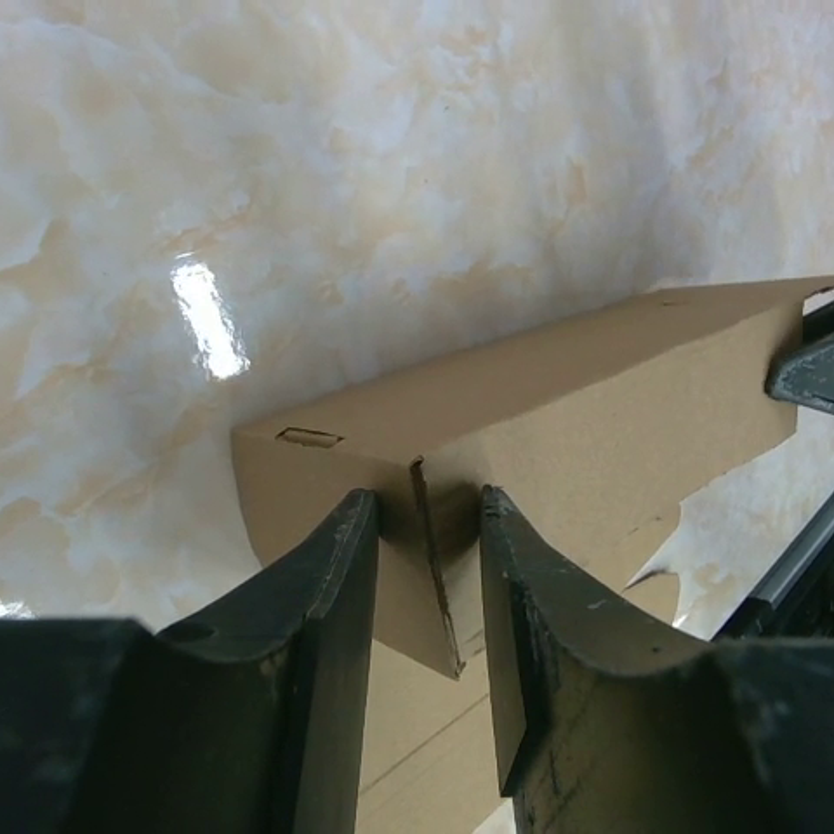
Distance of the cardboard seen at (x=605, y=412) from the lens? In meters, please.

0.173

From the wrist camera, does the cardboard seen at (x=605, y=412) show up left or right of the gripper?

right

